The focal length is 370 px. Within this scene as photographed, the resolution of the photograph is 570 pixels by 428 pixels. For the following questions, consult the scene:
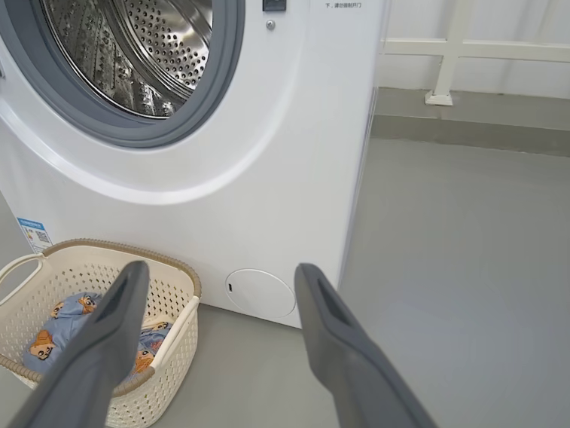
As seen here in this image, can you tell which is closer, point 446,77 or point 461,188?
point 461,188

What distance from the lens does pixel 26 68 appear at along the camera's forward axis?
42.1 centimetres

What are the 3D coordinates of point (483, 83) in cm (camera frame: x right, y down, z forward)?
(57.3, -38.6, 121.6)

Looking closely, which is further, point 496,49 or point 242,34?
point 496,49

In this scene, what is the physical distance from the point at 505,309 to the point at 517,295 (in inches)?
1.62

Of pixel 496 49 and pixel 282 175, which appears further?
pixel 496 49

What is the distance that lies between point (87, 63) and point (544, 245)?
33.74 inches

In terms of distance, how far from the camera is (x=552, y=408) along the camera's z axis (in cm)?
52.6

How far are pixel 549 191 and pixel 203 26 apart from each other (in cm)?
82.4

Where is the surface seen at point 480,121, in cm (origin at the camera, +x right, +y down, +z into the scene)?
(49.6, -24.0, 107.3)

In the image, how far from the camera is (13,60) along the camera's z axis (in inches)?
16.58

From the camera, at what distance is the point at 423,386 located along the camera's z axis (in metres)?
0.539

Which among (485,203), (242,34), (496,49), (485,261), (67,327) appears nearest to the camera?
(242,34)

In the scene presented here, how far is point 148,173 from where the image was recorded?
484 mm

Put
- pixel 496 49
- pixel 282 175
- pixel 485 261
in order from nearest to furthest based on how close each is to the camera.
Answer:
pixel 282 175 < pixel 485 261 < pixel 496 49

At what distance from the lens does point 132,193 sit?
0.504 meters

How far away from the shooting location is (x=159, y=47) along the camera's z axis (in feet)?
2.062

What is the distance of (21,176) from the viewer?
20.95 inches

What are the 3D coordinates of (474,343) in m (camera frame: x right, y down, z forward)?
(0.269, 0.187, 0.600)

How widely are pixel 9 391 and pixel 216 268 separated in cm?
35.7

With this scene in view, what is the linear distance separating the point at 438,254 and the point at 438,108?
0.556m

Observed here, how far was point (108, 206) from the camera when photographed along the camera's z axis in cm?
51.9

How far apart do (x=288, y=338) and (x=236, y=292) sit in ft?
0.354
